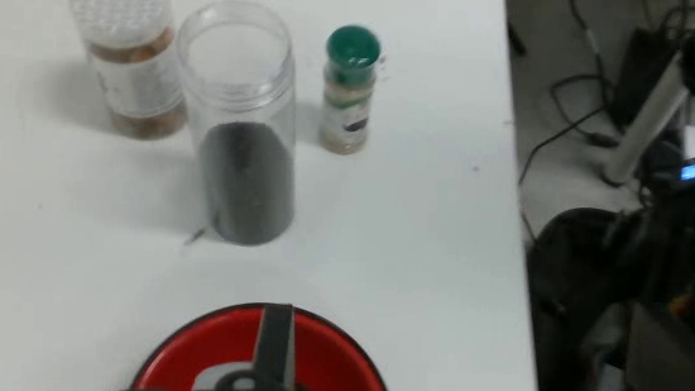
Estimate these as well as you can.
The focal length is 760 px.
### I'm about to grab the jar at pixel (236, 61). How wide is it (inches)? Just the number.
2.4

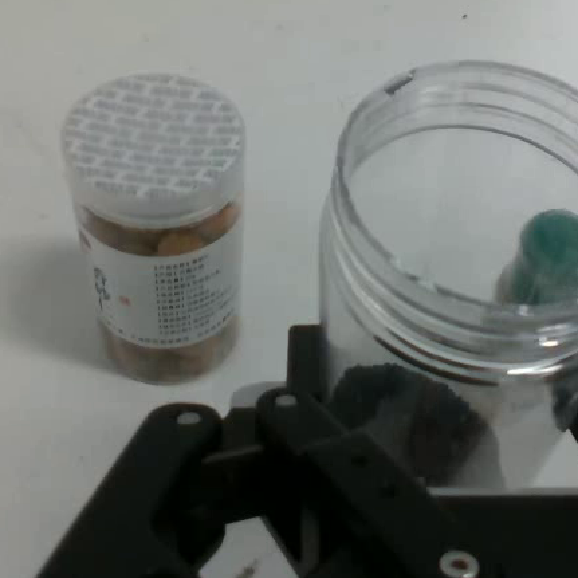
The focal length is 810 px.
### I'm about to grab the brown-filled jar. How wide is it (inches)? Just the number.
2.3

